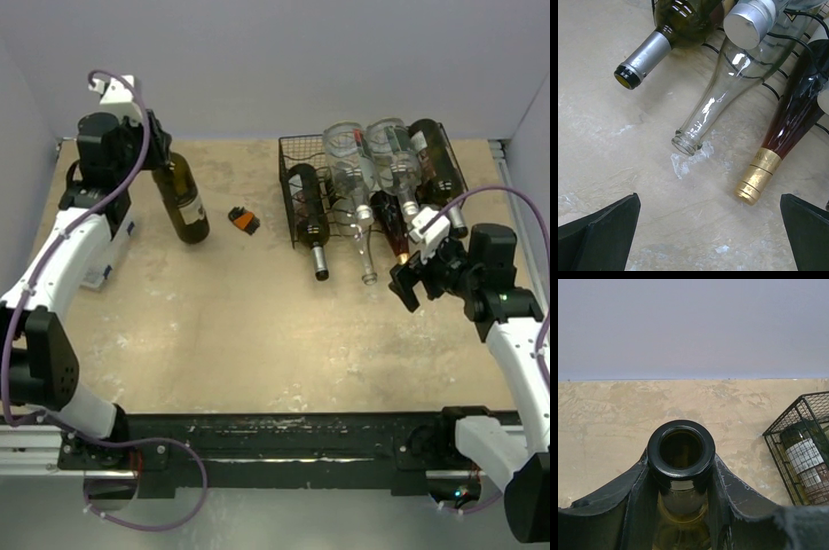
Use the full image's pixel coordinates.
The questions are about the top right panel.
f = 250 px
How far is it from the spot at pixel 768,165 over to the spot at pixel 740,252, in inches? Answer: It's about 4.4 inches.
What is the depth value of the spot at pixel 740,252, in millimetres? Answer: Roughly 287 millimetres from the viewpoint.
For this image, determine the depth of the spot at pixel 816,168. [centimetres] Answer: Depth: 32.3 centimetres.
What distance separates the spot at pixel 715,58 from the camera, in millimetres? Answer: 353 millimetres from the camera.
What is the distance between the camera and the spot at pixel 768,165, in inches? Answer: It's 10.5 inches away.
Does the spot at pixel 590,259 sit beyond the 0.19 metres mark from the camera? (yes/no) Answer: No.
